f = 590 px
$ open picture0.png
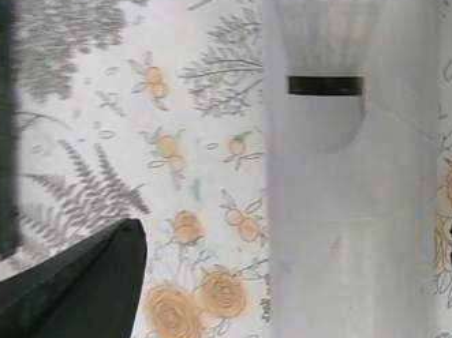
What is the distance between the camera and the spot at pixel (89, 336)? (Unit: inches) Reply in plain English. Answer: The spot at pixel (89, 336) appears at a camera distance of 4.5 in.
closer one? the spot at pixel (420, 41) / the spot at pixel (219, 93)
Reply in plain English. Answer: The nearer to the camera, of the spot at pixel (420, 41) and the spot at pixel (219, 93), is the spot at pixel (420, 41).
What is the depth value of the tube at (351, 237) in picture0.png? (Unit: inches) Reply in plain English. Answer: From where the picture was taken, the tube at (351, 237) in picture0.png is about 7.6 in away.
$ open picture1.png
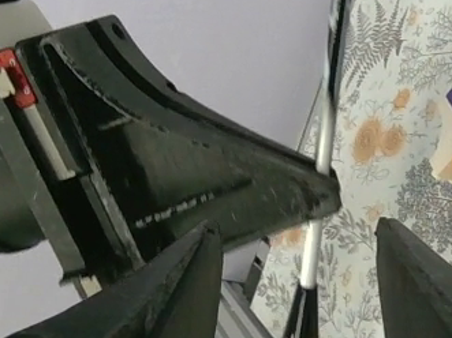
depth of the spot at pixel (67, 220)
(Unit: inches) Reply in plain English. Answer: From where the picture was taken, the spot at pixel (67, 220) is about 8.8 in away.
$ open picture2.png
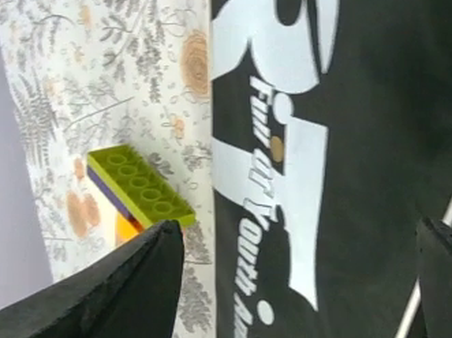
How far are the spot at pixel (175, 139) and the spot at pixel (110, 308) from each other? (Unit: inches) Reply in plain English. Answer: Measured in 3D, the distance from the spot at pixel (175, 139) to the spot at pixel (110, 308) is 12.1 in.
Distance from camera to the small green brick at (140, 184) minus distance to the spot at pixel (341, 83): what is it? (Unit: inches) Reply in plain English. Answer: Seen from the camera, the small green brick at (140, 184) lies further off than the spot at pixel (341, 83) by about 8.0 in.
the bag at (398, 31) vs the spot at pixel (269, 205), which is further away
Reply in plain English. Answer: Comparing the bag at (398, 31) with the spot at pixel (269, 205), the object at greater depth is the spot at pixel (269, 205).
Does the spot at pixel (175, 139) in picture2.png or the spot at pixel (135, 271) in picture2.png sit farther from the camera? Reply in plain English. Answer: Between the spot at pixel (175, 139) in picture2.png and the spot at pixel (135, 271) in picture2.png, the one lying at greater depth is the spot at pixel (175, 139) in picture2.png.
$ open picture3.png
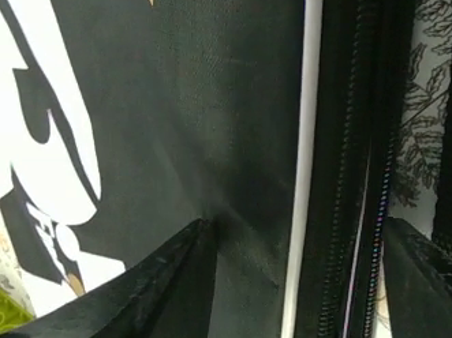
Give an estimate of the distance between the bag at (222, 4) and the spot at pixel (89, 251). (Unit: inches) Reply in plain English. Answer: Taking depth into account, the bag at (222, 4) and the spot at pixel (89, 251) are 4.7 in apart.
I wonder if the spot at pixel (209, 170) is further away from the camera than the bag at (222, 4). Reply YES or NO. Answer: YES
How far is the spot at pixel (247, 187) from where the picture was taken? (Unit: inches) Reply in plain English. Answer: Relative to the camera, the spot at pixel (247, 187) sits at a depth of 5.8 in.
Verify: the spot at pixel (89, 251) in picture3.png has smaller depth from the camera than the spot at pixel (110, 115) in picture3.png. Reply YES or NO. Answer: NO
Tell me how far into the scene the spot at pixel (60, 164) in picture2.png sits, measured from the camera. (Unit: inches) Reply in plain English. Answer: The camera depth at the spot at pixel (60, 164) in picture2.png is 23.2 in.
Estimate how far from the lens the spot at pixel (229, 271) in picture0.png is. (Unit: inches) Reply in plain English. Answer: The camera depth at the spot at pixel (229, 271) in picture0.png is 12.1 in.
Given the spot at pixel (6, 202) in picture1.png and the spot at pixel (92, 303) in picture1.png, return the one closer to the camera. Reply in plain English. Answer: For the spot at pixel (6, 202) in picture1.png versus the spot at pixel (92, 303) in picture1.png, closer to the camera is the spot at pixel (92, 303) in picture1.png.
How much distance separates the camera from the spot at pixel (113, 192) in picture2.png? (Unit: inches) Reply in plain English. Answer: The distance from the camera to the spot at pixel (113, 192) in picture2.png comes out to 16.6 in.
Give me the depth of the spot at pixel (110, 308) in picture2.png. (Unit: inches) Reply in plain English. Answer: The depth of the spot at pixel (110, 308) in picture2.png is 3.8 in.
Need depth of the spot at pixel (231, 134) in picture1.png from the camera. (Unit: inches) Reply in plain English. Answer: The camera depth at the spot at pixel (231, 134) in picture1.png is 9.2 in.
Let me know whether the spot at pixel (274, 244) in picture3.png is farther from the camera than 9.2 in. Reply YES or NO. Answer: NO
